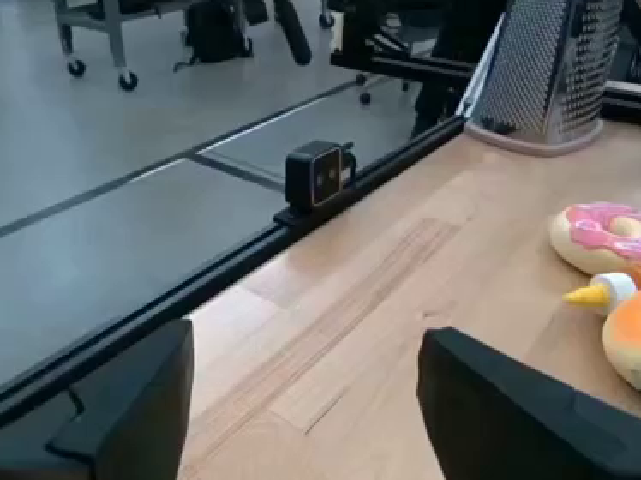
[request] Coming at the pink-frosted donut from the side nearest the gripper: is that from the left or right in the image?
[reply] left
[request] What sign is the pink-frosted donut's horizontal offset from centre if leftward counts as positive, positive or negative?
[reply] negative
